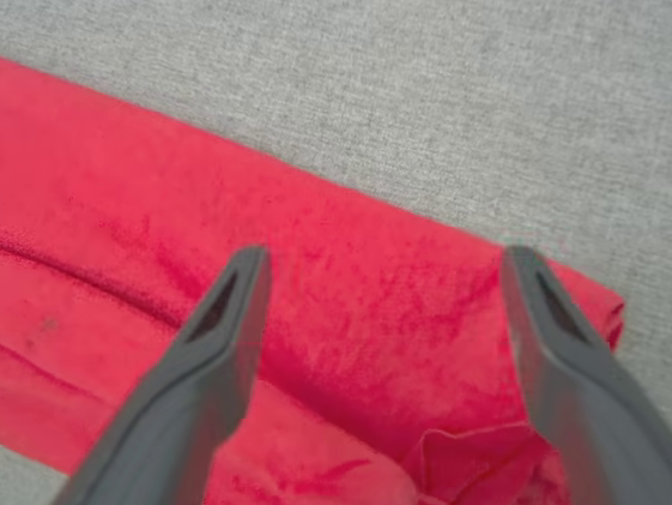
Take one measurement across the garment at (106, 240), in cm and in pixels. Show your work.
Real size ≈ 12.4 cm
Endpoints: (16, 451), (161, 115)
Size in the image = sqrt((161 - 16)^2 + (451 - 115)^2) = 366 px
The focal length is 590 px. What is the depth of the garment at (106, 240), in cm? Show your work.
Depth = focal length * real size / size in the image = 590 * 12.4 / 366 = 20.0 cm
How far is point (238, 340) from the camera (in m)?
0.086
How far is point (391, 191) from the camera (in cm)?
19.0
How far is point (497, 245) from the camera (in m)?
0.179
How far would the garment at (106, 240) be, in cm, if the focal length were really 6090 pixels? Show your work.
Depth = focal length * real size / size in the image = 6090 * 12.4 / 366 = 206.3 cm
